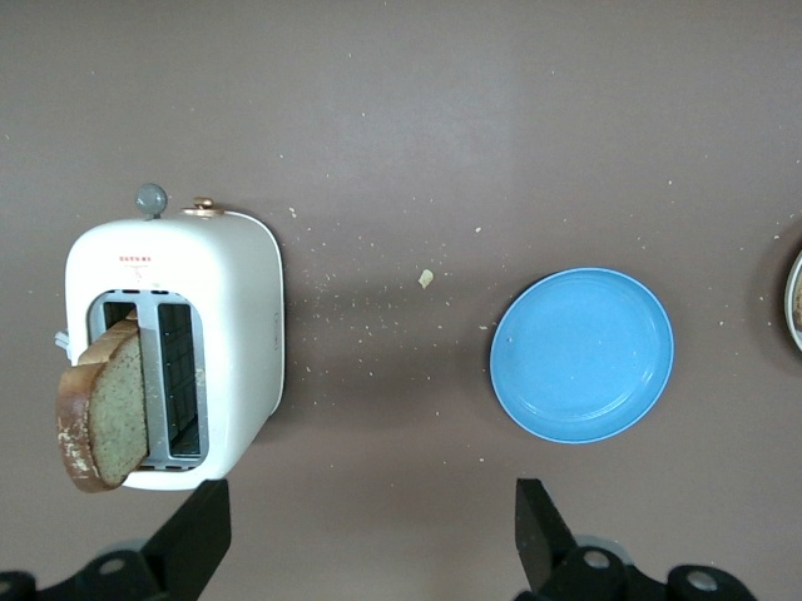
Question: In the camera frame (x right, y down, z forward), what are the coordinates of the toaster if the origin is placed at the point where the gripper's fingertips meet? Use cm.
Answer: (-14.5, -8.7, 19.7)

Question: position of the toast slice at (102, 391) wrt camera, x right, y down, z forward, units cm?
Answer: (-20.4, 5.8, 32.5)

